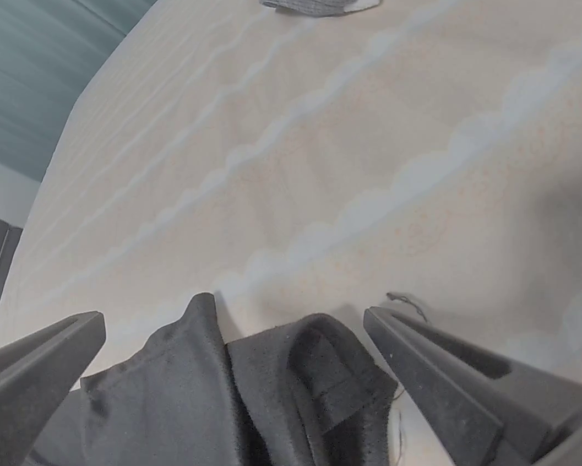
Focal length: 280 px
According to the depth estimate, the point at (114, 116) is 0.412 metres from the camera.
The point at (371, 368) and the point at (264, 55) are 0.218 metres apart.
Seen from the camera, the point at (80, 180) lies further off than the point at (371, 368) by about 0.310 metres.
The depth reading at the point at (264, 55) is 0.201 metres.
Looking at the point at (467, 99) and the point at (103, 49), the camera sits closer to the point at (467, 99).
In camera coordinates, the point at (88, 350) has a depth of 0.076 metres.
